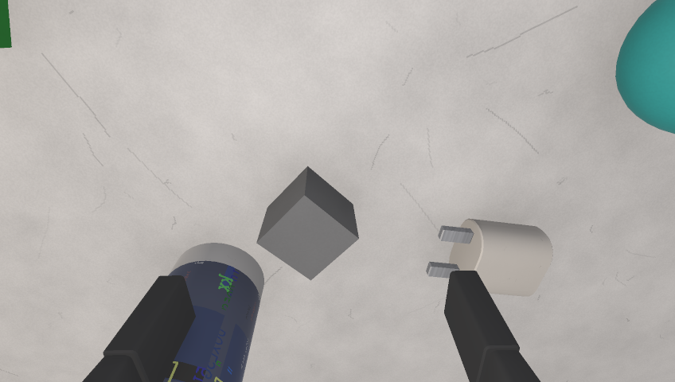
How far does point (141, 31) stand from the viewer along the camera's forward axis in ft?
0.417

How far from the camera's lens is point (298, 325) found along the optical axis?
0.201 metres

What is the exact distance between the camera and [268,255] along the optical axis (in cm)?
17.7

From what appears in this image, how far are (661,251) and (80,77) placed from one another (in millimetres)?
303

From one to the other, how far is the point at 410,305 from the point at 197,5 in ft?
0.603

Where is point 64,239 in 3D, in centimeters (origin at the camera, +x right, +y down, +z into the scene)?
(-13.8, 2.4, 16.7)

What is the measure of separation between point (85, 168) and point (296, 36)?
11.3cm

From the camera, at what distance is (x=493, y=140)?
0.501 feet

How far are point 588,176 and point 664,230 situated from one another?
63 mm

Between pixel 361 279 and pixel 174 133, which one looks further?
pixel 361 279

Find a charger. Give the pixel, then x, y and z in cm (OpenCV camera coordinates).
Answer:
(497, 255), at (7.3, 3.0, 15.1)

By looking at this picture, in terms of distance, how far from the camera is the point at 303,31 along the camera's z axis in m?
0.129

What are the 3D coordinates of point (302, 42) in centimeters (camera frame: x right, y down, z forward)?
(-1.4, -5.9, 13.1)

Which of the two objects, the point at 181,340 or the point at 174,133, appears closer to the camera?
the point at 181,340

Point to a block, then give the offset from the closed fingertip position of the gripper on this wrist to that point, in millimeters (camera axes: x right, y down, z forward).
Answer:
(309, 224), offset (-4, -24, 14)

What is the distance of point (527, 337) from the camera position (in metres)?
0.214

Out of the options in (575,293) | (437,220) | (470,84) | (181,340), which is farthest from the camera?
(575,293)

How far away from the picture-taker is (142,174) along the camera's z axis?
153 mm

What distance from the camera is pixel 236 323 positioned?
0.456ft
